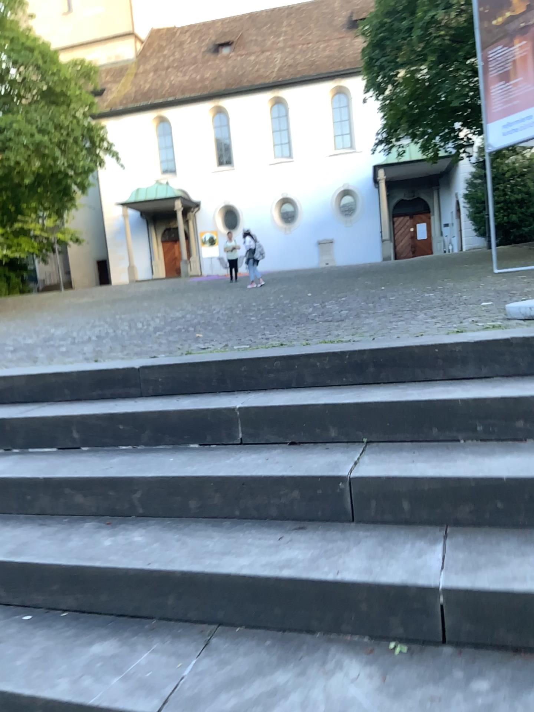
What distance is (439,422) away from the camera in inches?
77.2

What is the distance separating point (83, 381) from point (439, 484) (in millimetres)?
1800

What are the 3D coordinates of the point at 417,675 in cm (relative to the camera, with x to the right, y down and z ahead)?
(33, 71, 129)

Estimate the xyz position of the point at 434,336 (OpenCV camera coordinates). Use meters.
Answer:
(0.68, -0.05, 2.41)

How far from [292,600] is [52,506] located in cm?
102

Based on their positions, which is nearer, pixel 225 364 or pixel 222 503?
pixel 222 503

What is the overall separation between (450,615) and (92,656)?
88 centimetres

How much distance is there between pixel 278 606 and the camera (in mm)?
1488

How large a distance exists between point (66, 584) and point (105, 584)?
130 millimetres

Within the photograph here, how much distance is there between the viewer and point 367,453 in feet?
6.34

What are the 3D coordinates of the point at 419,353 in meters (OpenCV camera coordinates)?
(0.60, 0.02, 2.30)

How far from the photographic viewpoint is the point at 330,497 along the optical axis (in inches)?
68.7

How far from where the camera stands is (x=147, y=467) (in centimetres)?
201

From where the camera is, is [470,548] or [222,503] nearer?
[470,548]

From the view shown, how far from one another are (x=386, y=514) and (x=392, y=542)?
0.10 metres

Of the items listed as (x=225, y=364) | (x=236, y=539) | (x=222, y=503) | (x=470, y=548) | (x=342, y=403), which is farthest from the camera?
(x=225, y=364)

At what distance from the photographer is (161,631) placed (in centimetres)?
156

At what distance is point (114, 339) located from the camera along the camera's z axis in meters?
4.45

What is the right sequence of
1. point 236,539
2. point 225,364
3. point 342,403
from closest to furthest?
point 236,539 → point 342,403 → point 225,364

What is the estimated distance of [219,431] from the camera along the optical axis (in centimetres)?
223

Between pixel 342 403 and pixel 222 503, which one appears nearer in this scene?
pixel 222 503

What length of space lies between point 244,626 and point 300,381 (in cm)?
107

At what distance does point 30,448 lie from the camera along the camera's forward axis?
2.52 metres
